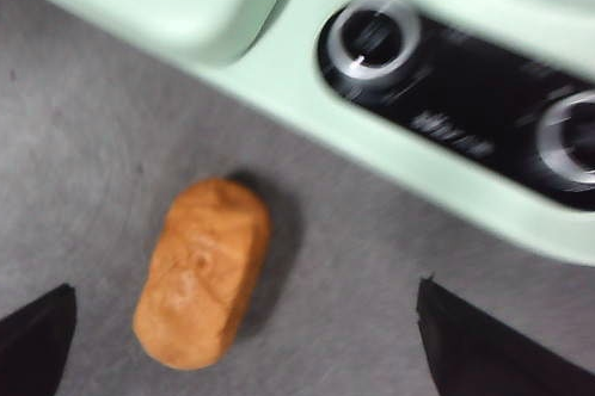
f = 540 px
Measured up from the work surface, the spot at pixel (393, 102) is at 0.058 metres.
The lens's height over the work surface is 0.285 metres.
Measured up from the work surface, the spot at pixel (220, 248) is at 0.047 metres.
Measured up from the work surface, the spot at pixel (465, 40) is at 0.057 metres.
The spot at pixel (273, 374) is 0.000 metres above the work surface.
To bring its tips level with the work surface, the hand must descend 0.163 metres.
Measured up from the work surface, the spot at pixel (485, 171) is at 0.057 metres.
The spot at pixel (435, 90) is 0.058 metres above the work surface.
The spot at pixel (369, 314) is 0.000 metres above the work surface.
